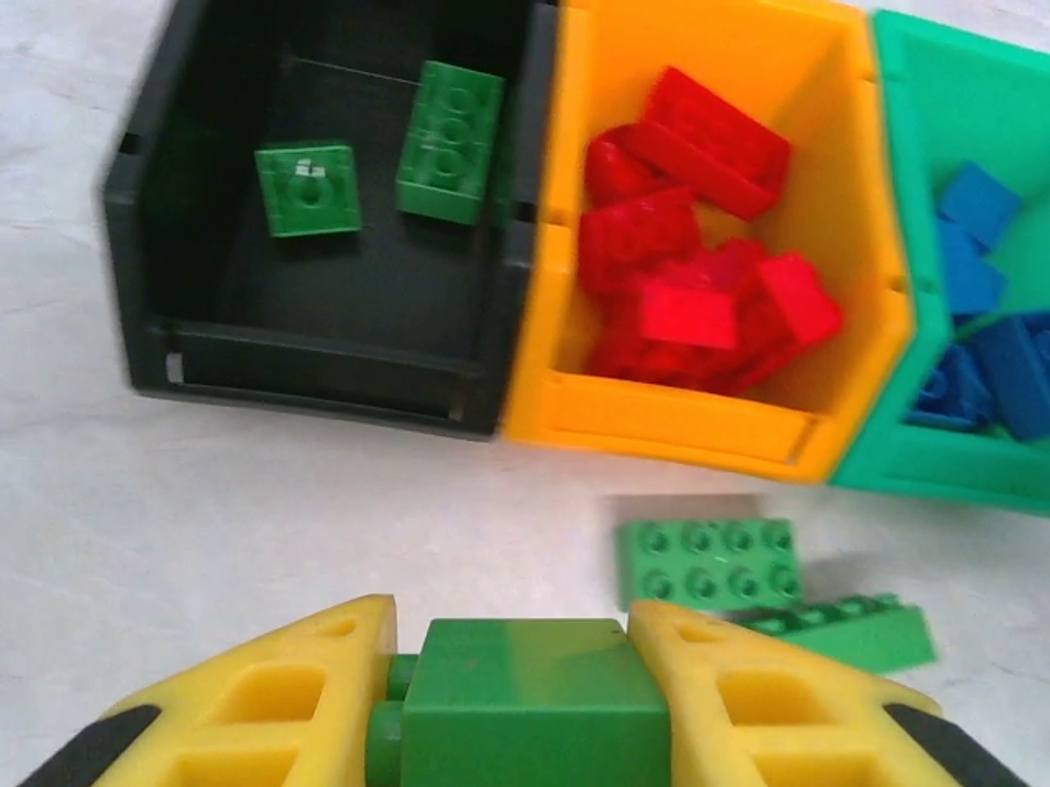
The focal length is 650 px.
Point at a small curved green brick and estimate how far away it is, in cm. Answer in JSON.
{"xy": [307, 184], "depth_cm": 24.3}
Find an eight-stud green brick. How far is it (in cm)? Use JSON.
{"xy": [698, 564], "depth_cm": 22.7}
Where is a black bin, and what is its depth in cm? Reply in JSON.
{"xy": [381, 323], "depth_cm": 25.3}
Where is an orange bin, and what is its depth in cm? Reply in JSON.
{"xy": [789, 61], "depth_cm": 25.7}
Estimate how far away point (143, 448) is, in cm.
22.6
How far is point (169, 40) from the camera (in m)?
0.188
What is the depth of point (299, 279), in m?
0.253
